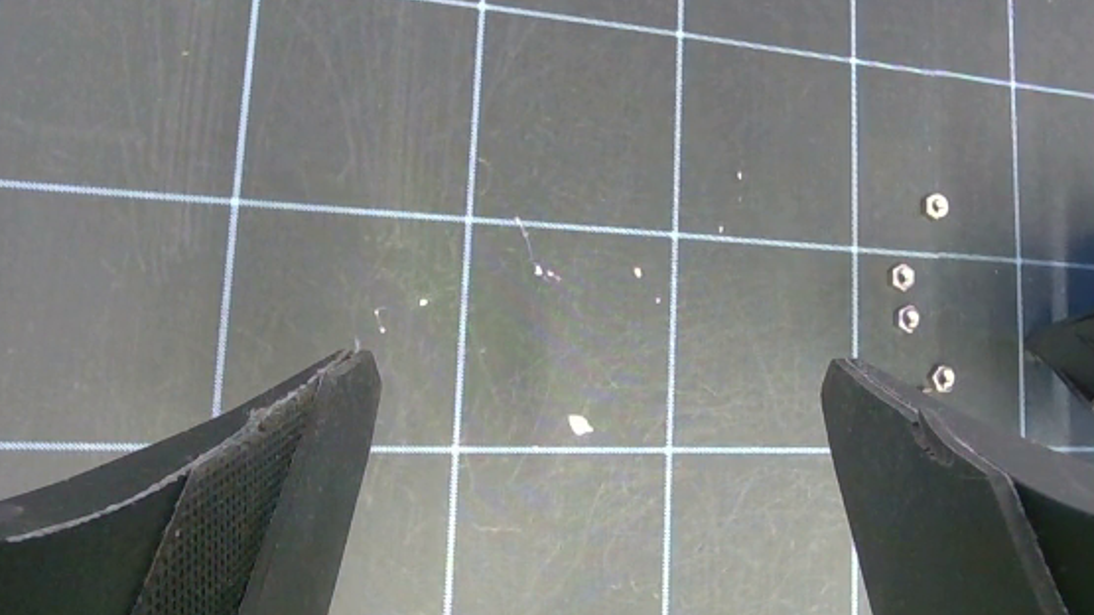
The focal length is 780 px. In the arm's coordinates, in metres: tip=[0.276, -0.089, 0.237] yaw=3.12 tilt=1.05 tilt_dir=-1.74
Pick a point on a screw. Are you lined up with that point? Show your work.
Screw: at (941, 377)
Spot straight below the gripper: (483, 387)
Offset right in the image ≈ 0.250 m
Offset up in the image ≈ 0.006 m
Image right, in the arm's axes = (cos(yaw), sin(yaw)) = (cos(3.12), sin(3.12)) = (-1.000, 0.022)
Image up, in the arm's axes = (-sin(yaw), cos(yaw)) = (-0.022, -1.000)
Move = offset right × image right + offset up × image up = 0.250 × (-1.000, 0.022) + 0.006 × (-0.022, -1.000) = (-0.250, -0.001) m
Target = tip + move = (0.276, -0.089) + (-0.250, -0.001) = (0.026, -0.090) m
Distance to move = √((-0.250)² + (-0.001)²) = 0.250 m
Lined up (within 0.02 m)? 0.250 ≥ 0.02, so no
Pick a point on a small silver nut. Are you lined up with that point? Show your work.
Small silver nut: at (937, 204)
Spot straight below the gripper: (483, 387)
Offset right in the image ≈ 0.251 m
Offset up in the image ≈ 0.103 m
Image right, in the arm's axes = (cos(yaw), sin(yaw)) = (cos(3.12), sin(3.12)) = (-1.000, 0.022)
Image up, in the arm's axes = (-sin(yaw), cos(yaw)) = (-0.022, -1.000)
Move = offset right × image right + offset up × image up = 0.251 × (-1.000, 0.022) + 0.103 × (-0.022, -1.000) = (-0.253, -0.097) m
Target = tip + move = (0.276, -0.089) + (-0.253, -0.097) = (0.023, -0.186) m
Distance to move = √((-0.253)² + (-0.097)²) = 0.271 m
Lined up (within 0.02 m)? 0.271 ≥ 0.02, so no
